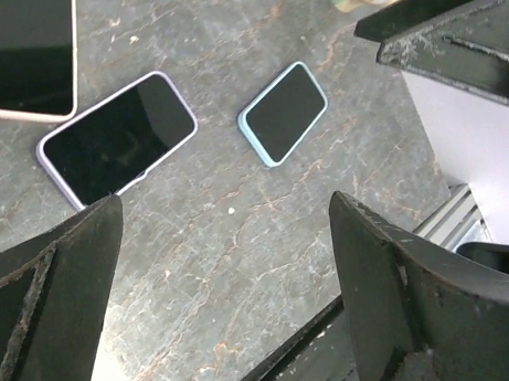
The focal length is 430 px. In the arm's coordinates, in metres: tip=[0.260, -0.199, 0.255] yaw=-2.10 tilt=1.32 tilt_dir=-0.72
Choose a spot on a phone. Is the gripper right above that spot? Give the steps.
Phone: pixel (27, 41)
Going straight down, the gripper lands at: (45, 269)
Offset right in the picture ≈ -0.047 m
Offset up in the picture ≈ 0.182 m
Picture right, in the arm's axes = (cos(yaw), sin(yaw)) = (cos(-2.10), sin(-2.10)) = (-0.505, -0.863)
Picture up, in the arm's axes = (-sin(yaw), cos(yaw)) = (0.863, -0.505)
Move = offset right × picture right + offset up × picture up = -0.047 × (-0.505, -0.863) + 0.182 × (0.863, -0.505) = (0.181, -0.051) m
Target = tip + move = (0.260, -0.199) + (0.181, -0.051) = (0.441, -0.250) m
Length of the move = √(0.181² + (-0.051)²) = 0.188 m
Lined up (within 0.02 m)? 0.188 ≥ 0.02, so no
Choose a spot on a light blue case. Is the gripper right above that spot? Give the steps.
Light blue case: pixel (242, 122)
Going straight down, the gripper lands at: (45, 269)
Offset right in the picture ≈ 0.182 m
Offset up in the picture ≈ 0.172 m
Picture right, in the arm's axes = (cos(yaw), sin(yaw)) = (cos(-2.10), sin(-2.10)) = (-0.505, -0.863)
Picture up, in the arm's axes = (-sin(yaw), cos(yaw)) = (0.863, -0.505)
Move = offset right × picture right + offset up × picture up = 0.182 × (-0.505, -0.863) + 0.172 × (0.863, -0.505) = (0.057, -0.244) m
Target = tip + move = (0.260, -0.199) + (0.057, -0.244) = (0.317, -0.443) m
Length of the move = √(0.057² + (-0.244)²) = 0.251 m
Lined up (within 0.02 m)? 0.251 ≥ 0.02, so no
